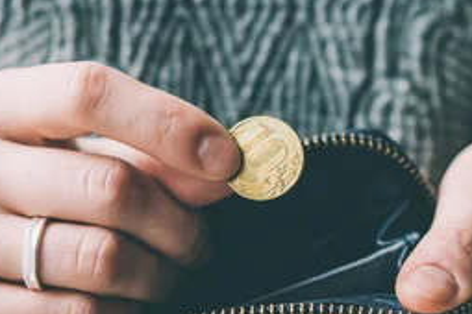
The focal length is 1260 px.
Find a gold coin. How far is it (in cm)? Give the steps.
Pixel: (267, 157)
Edge pixels: (263, 200), (271, 117)
Size in pixels = √((271 - 263)² + (200 - 117)²) = 83 px
Physical size ≈ 2.1 cm
Depth = focal length · physical size / size in pixels = 1260 · 2.1 / 83 = 31.9 cm
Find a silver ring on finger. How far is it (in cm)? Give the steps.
Pixel: (34, 253)
Edge pixels: (30, 289), (36, 217)
Size in pixels = √((36 - 30)² + (289 - 217)²) = 72 px
Physical size ≈ 1.8 cm
Depth = focal length · physical size / size in pixels = 1260 · 1.8 / 72 = 31.5 cm
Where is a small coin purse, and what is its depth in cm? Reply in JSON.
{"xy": [256, 301], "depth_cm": 32.9}
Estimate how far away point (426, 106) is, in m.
0.420
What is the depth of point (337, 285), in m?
0.336
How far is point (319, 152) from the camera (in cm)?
34.0
